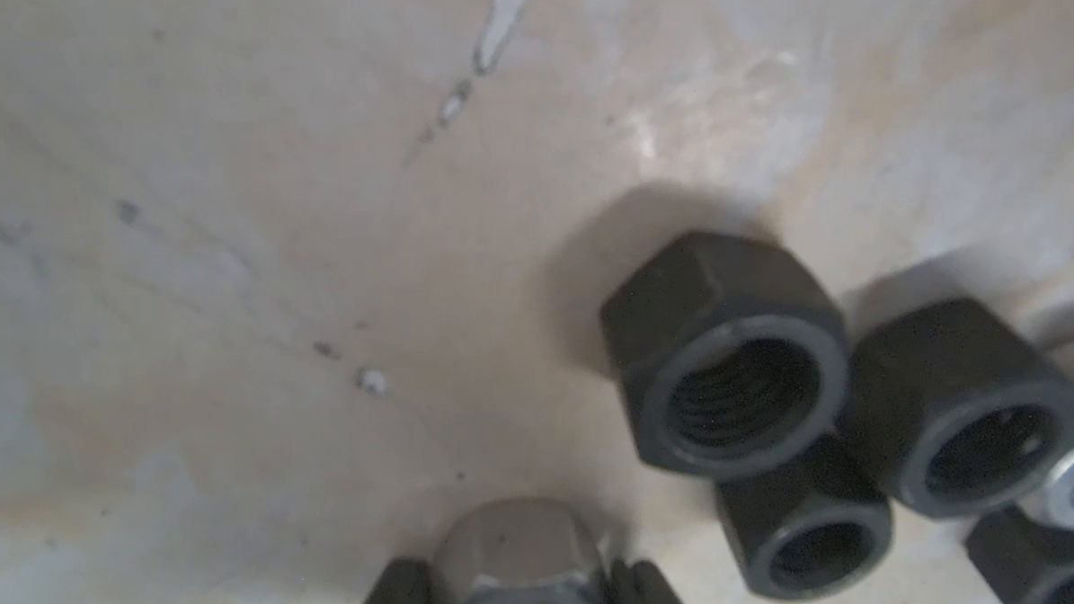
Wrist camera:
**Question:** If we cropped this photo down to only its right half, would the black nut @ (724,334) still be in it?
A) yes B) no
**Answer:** A)

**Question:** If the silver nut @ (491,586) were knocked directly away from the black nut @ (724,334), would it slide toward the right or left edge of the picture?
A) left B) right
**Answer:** A)

